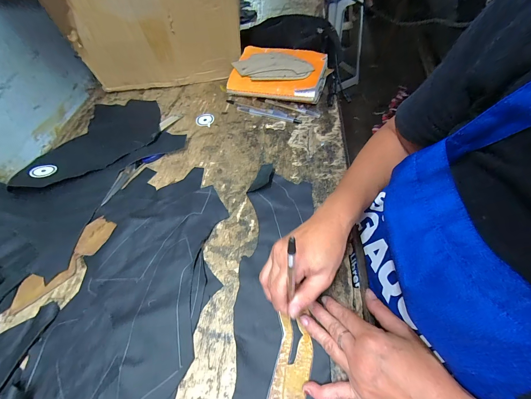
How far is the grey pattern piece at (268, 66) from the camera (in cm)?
53.1
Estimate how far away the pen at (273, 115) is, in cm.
50.7
